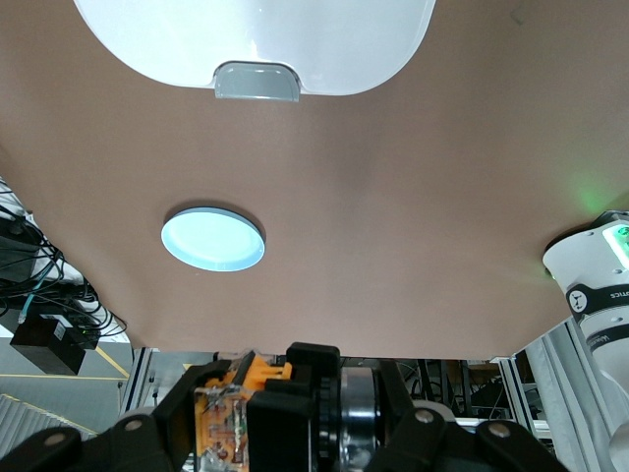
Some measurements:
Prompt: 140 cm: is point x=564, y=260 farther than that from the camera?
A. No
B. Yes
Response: A.

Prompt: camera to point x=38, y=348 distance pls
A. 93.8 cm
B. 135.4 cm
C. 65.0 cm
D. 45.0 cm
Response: A.

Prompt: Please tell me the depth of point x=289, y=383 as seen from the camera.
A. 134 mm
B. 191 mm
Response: A.

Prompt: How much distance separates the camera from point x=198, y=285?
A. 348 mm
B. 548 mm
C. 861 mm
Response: C.

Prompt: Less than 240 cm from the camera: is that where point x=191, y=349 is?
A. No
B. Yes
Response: B.

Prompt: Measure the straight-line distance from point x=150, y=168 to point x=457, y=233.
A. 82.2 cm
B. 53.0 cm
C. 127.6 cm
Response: B.

